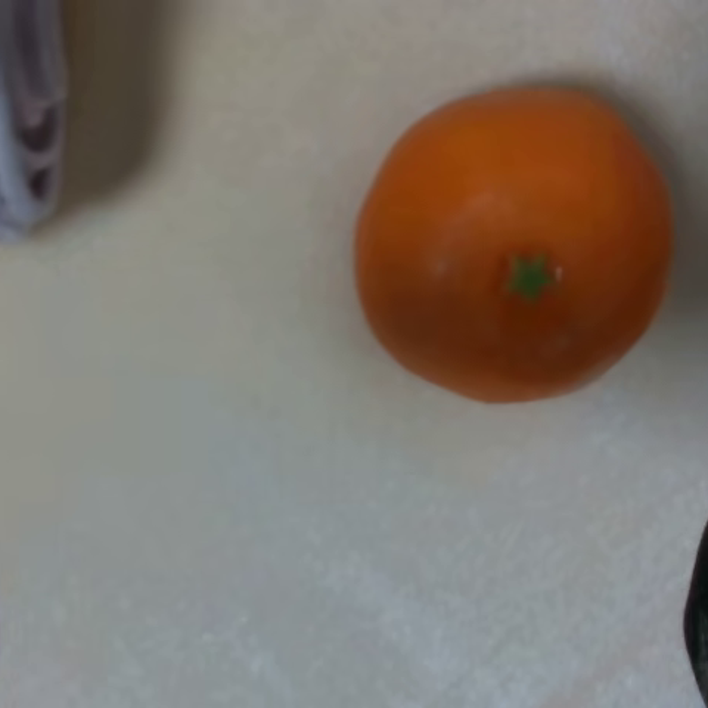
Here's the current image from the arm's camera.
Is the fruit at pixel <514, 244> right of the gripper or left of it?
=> right
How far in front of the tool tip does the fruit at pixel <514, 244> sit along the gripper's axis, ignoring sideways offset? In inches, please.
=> 3.3
